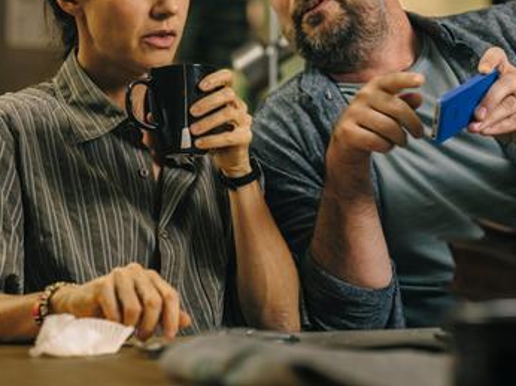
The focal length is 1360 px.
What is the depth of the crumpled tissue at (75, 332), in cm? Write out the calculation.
Endpoints: (36, 335), (131, 335)
True size ≈ 7.8 cm
Size in pixels = 131 - 36 = 95 px
Distance = focal length × true size / size in pixels = 1360 × 7.8 / 95 = 111.7 cm
